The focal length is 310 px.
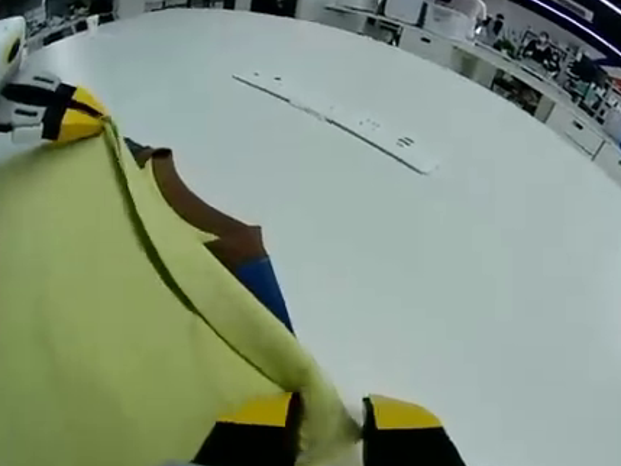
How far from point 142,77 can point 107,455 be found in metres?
0.463

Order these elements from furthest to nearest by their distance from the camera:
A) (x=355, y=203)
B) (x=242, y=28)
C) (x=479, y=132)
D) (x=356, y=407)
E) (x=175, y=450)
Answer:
(x=242, y=28)
(x=479, y=132)
(x=355, y=203)
(x=356, y=407)
(x=175, y=450)

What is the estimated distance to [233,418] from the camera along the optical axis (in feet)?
0.281

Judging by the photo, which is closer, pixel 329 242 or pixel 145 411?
pixel 145 411

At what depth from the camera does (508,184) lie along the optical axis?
0.943 feet

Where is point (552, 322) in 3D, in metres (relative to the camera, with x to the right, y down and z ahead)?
(0.176, 0.062, 0.165)

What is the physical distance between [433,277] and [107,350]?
18.5 centimetres

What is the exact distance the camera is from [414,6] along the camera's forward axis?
5.296ft

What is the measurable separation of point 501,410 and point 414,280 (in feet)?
0.311

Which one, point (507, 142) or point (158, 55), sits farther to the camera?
point (158, 55)

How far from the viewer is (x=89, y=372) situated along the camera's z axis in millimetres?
101

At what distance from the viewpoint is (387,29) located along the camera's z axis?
2.321 m

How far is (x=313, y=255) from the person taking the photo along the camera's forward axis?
0.581 ft

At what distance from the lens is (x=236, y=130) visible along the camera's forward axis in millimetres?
267

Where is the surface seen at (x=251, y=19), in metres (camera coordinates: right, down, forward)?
(-0.209, -0.731, 0.845)

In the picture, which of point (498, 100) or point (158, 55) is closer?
point (158, 55)

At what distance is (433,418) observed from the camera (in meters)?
0.082

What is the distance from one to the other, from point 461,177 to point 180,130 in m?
0.273

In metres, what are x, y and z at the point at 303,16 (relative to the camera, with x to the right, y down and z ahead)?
(-0.081, -1.792, 2.067)

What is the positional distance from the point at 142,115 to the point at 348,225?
25.3 centimetres

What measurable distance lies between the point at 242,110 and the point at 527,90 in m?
4.604

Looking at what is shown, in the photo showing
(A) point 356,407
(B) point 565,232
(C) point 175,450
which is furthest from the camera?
(B) point 565,232

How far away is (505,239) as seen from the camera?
21.9cm
